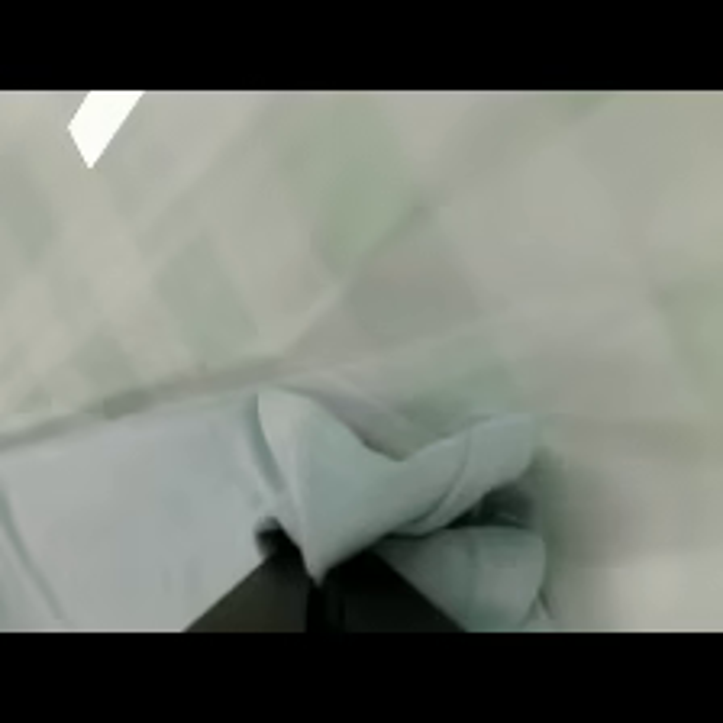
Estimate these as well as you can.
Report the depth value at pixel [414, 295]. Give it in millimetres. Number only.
199
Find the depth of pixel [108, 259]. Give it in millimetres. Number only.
288
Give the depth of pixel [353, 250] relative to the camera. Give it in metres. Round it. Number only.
0.21
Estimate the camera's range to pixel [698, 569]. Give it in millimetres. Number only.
173
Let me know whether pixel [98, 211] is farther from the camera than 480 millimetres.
no
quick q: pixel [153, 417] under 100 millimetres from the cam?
no
